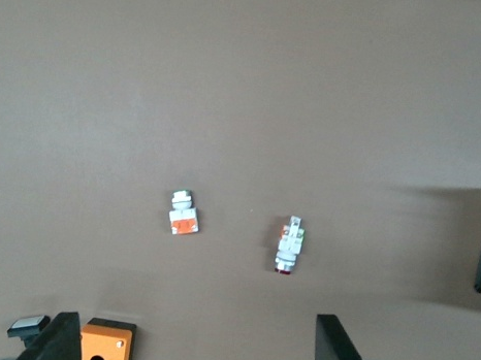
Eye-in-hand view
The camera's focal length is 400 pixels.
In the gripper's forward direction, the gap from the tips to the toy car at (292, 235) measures 39.9 cm.
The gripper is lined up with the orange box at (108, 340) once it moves 14.7 cm left and 18.3 cm down.
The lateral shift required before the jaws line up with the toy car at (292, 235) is 10.8 cm right.
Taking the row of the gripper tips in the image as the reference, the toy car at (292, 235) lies above it.
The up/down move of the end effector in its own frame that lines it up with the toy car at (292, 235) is 4.3 cm down.
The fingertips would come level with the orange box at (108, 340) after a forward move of 36.7 cm.
